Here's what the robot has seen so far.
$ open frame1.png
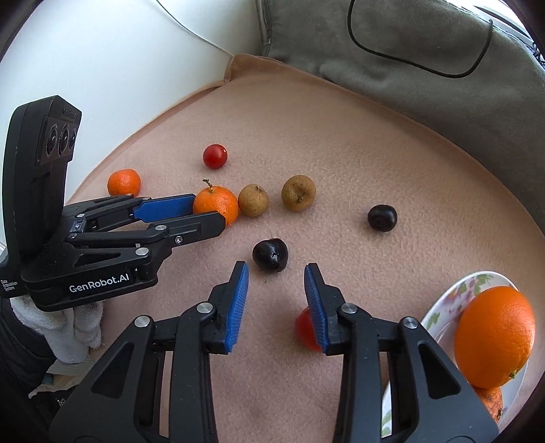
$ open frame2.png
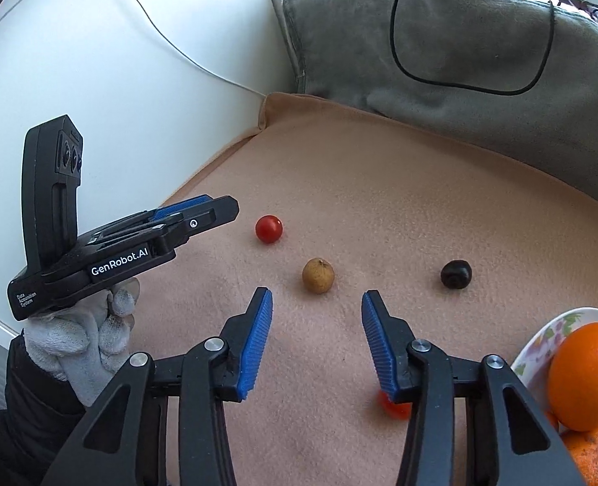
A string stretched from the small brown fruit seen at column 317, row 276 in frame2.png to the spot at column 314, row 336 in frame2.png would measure 4.5 centimeters.
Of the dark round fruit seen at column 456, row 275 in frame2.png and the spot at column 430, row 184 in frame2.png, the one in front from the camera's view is the dark round fruit seen at column 456, row 275 in frame2.png.
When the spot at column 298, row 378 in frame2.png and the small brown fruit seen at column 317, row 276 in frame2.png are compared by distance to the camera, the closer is the spot at column 298, row 378 in frame2.png.
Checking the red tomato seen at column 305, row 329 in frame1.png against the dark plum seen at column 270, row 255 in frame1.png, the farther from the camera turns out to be the dark plum.
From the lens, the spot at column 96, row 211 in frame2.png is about 25.3 centimeters away.
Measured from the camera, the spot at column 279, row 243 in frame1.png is 14.4 centimeters away.
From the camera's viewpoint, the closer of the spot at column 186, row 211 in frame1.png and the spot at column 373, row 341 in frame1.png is the spot at column 373, row 341 in frame1.png.
